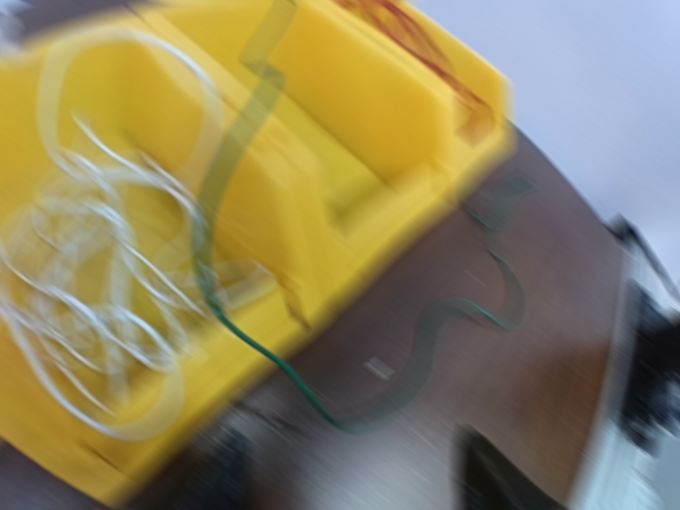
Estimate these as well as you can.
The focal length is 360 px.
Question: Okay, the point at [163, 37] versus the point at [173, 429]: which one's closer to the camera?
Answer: The point at [173, 429] is closest.

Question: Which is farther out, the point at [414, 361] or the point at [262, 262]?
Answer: Looks like the point at [414, 361].

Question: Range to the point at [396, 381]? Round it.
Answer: About 0.18 m from the camera.

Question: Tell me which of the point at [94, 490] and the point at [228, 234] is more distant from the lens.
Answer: The point at [228, 234], it's more distant.

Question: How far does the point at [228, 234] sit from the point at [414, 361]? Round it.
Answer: I'd say 0.12 m.

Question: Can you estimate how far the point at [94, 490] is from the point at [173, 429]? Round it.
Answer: Looks like 0.04 m.

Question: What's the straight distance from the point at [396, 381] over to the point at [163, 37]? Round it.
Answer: About 0.21 m apart.

